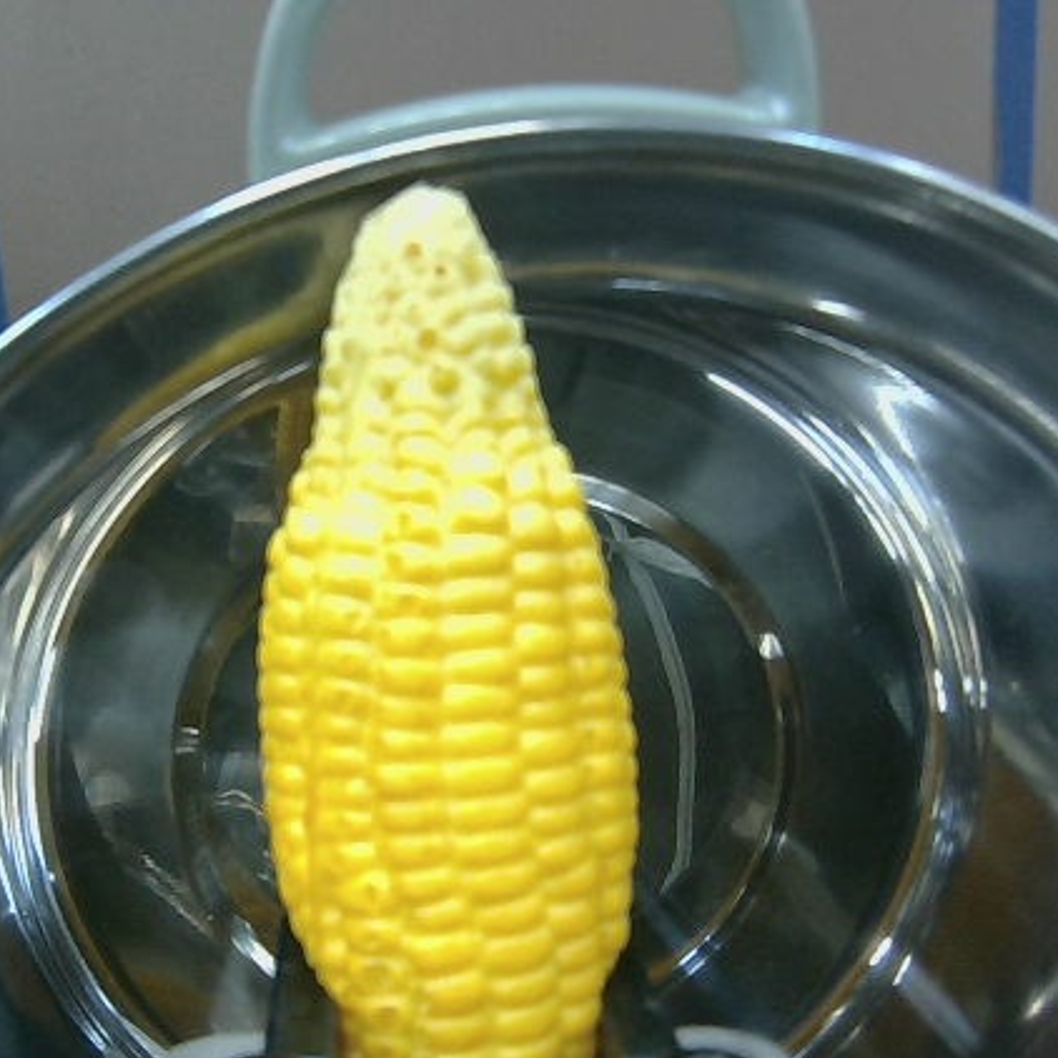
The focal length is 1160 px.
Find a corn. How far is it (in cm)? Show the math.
Location: (447, 738)
Opposite edges: (259, 688), (621, 665)
Apparent size = sqrt((621 - 259)^2 + (688 - 665)^2) = 363 px
Real size: about 4.0 cm
Distance from the camera = focal length * real size / apparent size = 1160 * 4.0 / 363 = 12.8 cm
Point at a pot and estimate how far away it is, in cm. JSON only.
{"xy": [833, 487], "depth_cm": 21.8}
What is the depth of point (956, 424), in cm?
17.2
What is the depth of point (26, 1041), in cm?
21.4
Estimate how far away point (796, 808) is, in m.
0.249
